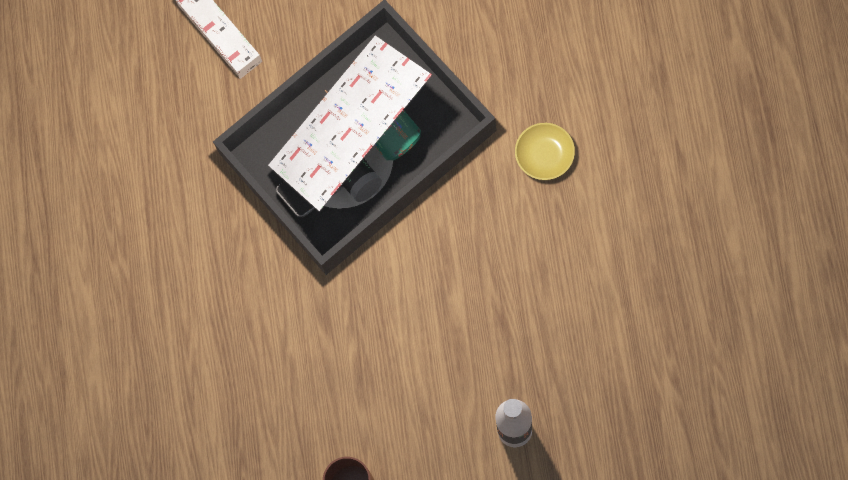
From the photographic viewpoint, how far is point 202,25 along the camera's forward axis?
349.8cm

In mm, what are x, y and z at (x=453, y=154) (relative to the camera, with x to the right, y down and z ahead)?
(52, -150, 3376)

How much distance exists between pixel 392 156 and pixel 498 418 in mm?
510

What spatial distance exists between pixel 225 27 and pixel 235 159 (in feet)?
0.87

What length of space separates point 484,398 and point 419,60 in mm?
629

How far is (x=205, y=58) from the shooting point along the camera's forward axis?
3523mm

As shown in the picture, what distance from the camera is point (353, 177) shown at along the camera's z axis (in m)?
3.36

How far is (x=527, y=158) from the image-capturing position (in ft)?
11.27

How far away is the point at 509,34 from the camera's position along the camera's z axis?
3499 millimetres

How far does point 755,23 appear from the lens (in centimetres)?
347.5

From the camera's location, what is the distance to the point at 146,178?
3473mm

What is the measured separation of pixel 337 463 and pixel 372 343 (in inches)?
9.30

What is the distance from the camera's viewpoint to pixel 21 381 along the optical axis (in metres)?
3.39

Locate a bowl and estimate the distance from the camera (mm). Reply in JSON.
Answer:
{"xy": [544, 151], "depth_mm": 3436}

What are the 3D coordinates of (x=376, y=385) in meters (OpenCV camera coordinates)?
(-0.083, 0.253, 3.353)
